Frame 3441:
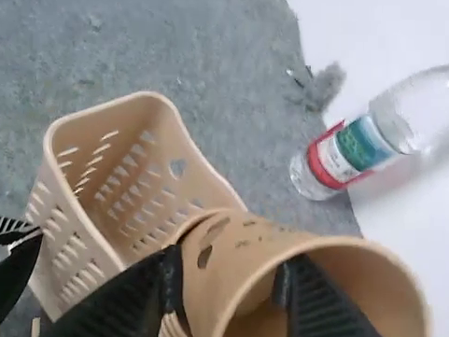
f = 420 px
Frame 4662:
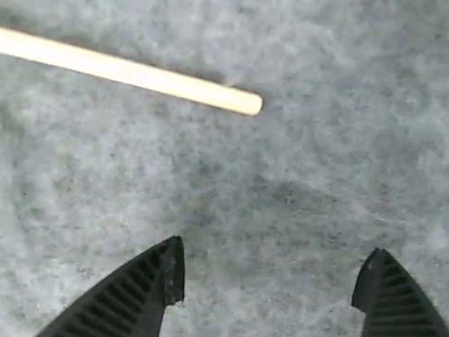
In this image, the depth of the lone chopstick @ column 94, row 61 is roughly 11.1 cm.
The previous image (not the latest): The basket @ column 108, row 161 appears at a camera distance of 27.0 cm.
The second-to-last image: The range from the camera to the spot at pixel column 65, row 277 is 24.0 cm.
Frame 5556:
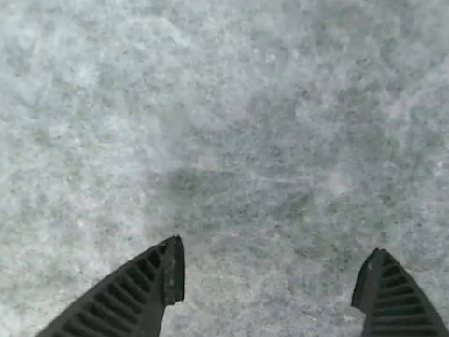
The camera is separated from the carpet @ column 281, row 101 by 12.2 cm.
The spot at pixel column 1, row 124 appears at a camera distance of 12.2 cm.
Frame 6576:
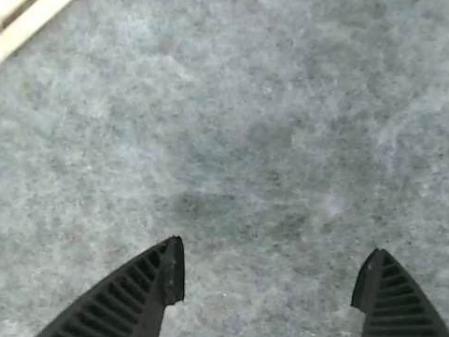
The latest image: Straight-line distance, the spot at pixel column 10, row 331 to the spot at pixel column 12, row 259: 2.4 cm.
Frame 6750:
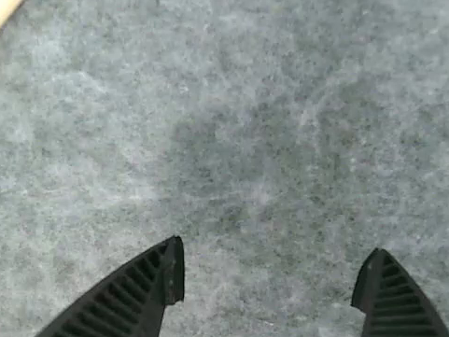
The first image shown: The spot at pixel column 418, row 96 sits 35.9 cm from the camera.
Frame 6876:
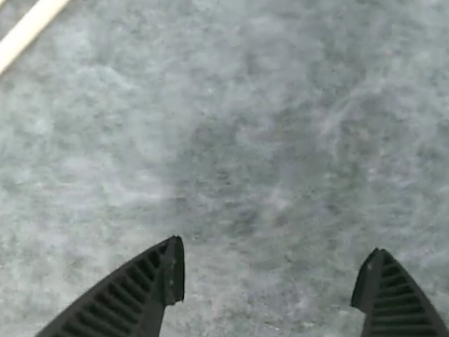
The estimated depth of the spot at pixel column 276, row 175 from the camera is 13.3 cm.
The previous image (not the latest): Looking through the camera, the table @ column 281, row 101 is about 13.1 cm away.
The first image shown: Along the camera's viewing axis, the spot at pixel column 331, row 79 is 53.6 cm out.
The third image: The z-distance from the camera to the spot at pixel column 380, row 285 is 10.5 cm.
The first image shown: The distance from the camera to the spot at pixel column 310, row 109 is 54.5 cm.
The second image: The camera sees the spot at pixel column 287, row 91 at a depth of 12.0 cm.
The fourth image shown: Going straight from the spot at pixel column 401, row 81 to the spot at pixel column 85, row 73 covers 9.7 cm.
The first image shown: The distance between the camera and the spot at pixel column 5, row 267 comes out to 21.1 cm.
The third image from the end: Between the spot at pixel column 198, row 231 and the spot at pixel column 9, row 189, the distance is 6.2 cm.
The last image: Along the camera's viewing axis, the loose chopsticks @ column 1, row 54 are 13.1 cm out.
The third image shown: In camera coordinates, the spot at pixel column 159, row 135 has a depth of 12.3 cm.
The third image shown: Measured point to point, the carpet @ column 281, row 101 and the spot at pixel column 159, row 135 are 3.6 cm apart.
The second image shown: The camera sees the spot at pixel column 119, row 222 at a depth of 12.3 cm.
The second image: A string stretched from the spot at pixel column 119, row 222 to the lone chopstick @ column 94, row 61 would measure 4.6 cm.
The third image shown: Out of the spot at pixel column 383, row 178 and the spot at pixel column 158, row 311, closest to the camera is the spot at pixel column 158, row 311.
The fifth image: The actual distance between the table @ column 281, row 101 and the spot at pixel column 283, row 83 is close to 0.5 cm.
